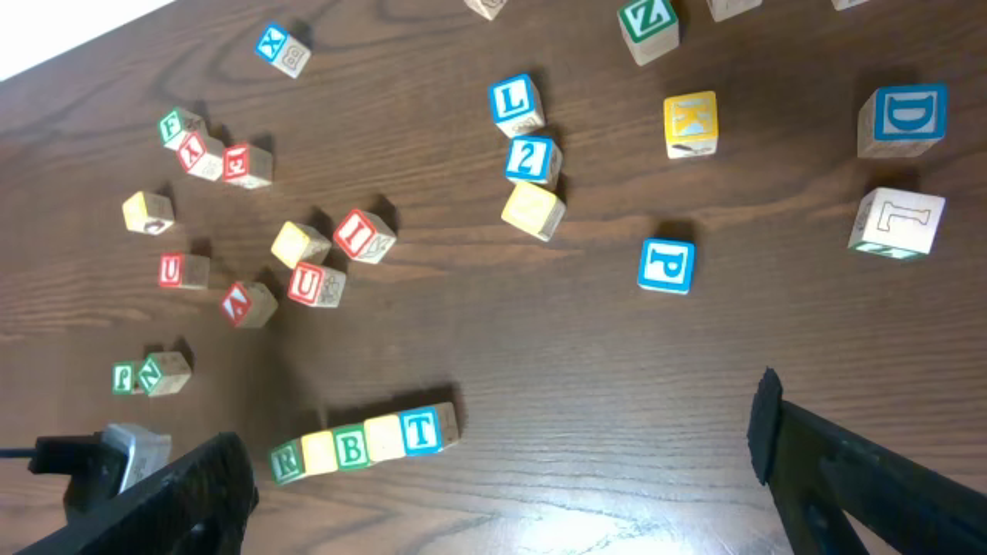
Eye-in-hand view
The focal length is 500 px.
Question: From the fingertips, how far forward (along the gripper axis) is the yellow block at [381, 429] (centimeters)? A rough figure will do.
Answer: approx. 21 cm

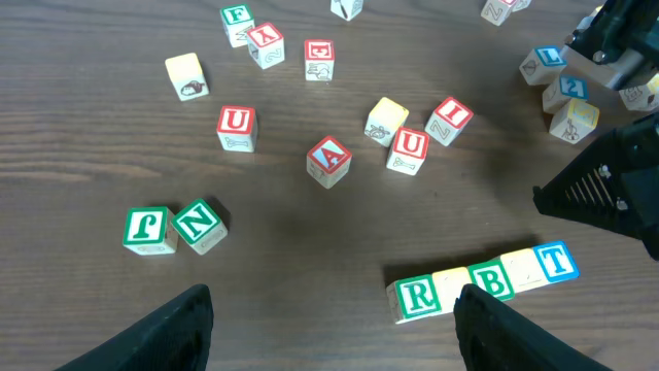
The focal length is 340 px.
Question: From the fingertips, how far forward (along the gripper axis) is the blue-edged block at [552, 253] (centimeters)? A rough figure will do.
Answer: approx. 15 cm

